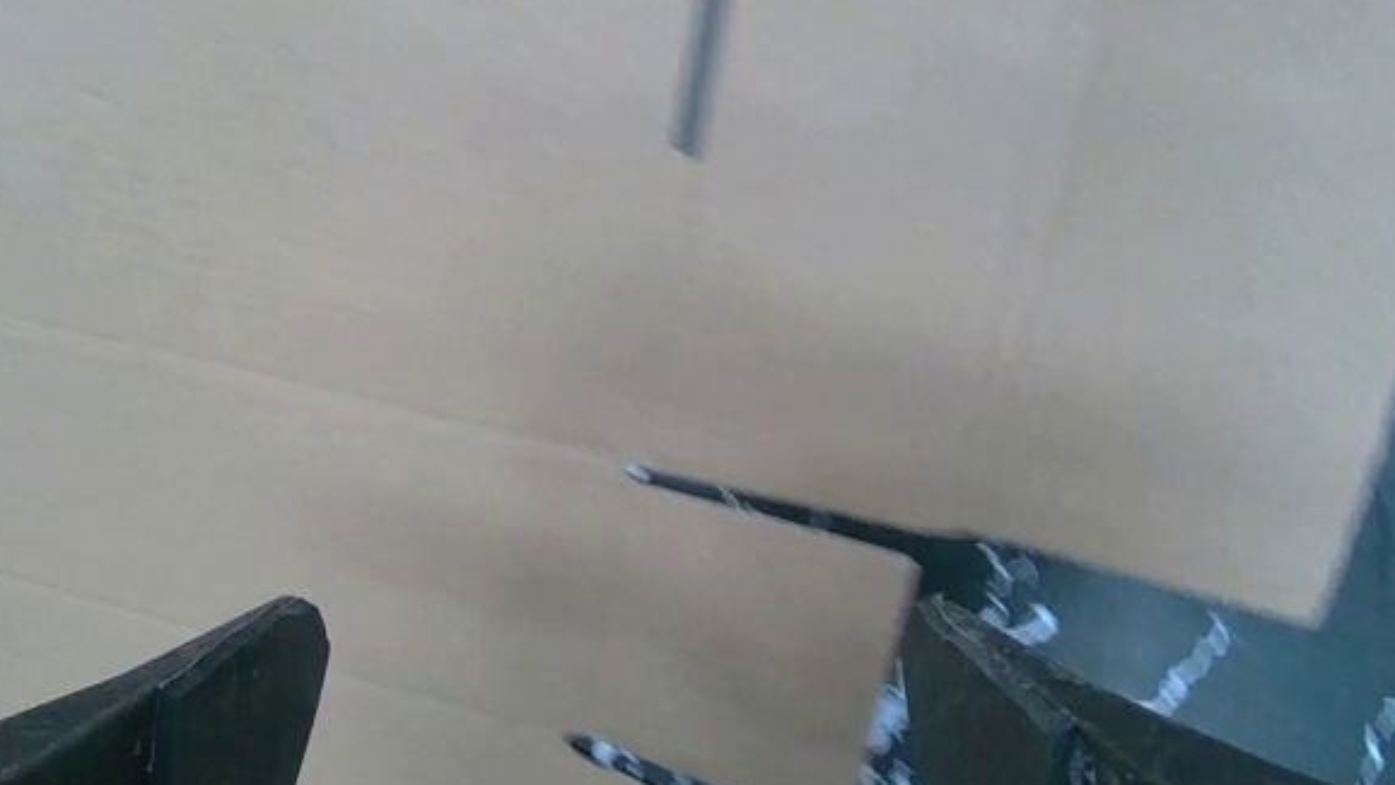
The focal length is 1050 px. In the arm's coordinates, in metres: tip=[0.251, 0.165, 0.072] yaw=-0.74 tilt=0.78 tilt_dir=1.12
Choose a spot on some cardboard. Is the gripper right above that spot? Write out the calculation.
Cardboard: at (1017, 283)
Spot straight below the gripper: (696, 548)
Offset right in the image ~ 0.058 m
Offset up in the image ~ 0.051 m
Image right, in the arm's axes = (cos(yaw), sin(yaw)) = (cos(-0.74), sin(-0.74)) = (0.738, -0.674)
Image up, in the arm's axes = (-sin(yaw), cos(yaw)) = (0.674, 0.738)
Move = offset right * image right + offset up * image up = 0.058 * (0.738, -0.674) + 0.051 * (0.674, 0.738) = (0.077, -0.001) m
New position = tip + move = (0.251, 0.165) + (0.077, -0.001) = (0.328, 0.164) m
Length of the move = sqrt(0.077**2 + (-0.001)**2) = 0.077 m
Lined up (within 0.02 m)? 0.077 >= 0.02, so no
